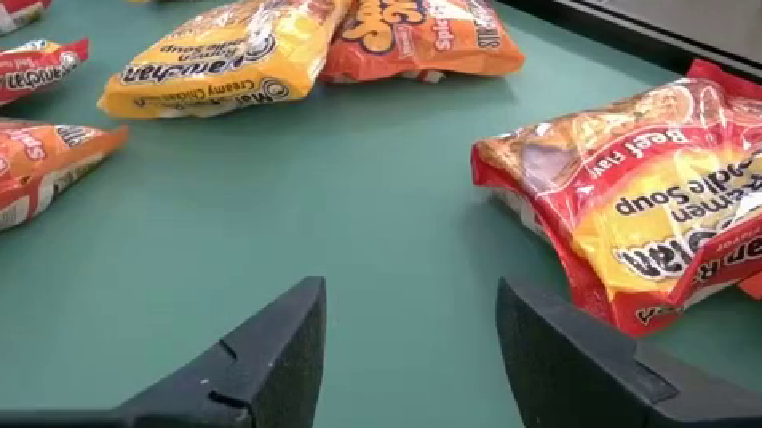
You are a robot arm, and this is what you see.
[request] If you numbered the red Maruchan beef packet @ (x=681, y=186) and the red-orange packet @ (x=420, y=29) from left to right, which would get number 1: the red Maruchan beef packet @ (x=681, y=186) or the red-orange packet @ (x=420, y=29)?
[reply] the red-orange packet
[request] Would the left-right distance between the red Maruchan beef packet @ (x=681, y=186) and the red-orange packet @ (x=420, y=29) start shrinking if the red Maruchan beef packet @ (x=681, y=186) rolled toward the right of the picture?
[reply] no
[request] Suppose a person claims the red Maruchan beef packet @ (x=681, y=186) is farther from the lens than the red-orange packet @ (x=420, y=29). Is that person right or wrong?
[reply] wrong
